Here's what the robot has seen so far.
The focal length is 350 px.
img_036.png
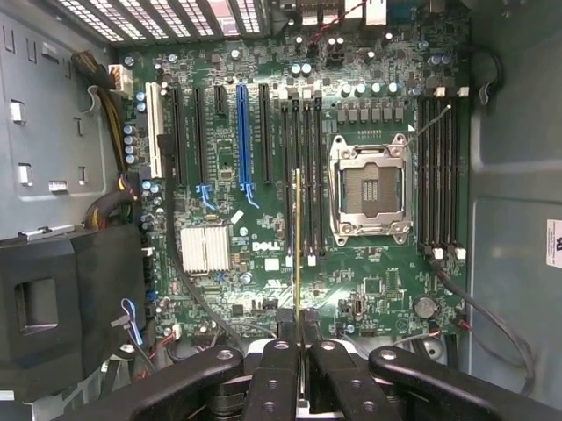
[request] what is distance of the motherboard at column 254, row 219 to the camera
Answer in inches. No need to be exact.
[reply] 13 inches
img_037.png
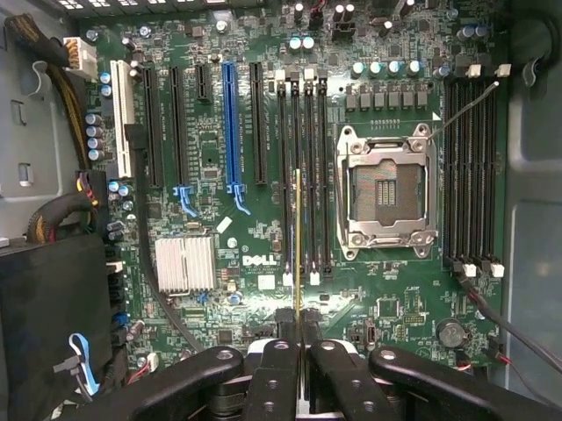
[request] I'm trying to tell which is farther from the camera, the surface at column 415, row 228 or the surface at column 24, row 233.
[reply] The surface at column 415, row 228
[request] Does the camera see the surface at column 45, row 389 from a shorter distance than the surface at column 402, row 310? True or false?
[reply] True
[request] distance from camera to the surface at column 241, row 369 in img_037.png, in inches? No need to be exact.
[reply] 4 inches
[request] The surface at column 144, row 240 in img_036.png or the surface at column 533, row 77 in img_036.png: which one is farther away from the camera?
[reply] The surface at column 144, row 240 in img_036.png
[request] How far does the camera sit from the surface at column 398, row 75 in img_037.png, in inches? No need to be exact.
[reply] 10 inches
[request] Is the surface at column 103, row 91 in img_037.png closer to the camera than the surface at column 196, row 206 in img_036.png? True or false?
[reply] True
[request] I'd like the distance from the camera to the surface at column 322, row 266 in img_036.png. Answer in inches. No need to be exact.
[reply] 13 inches
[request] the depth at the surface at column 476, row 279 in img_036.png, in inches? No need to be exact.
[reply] 12 inches
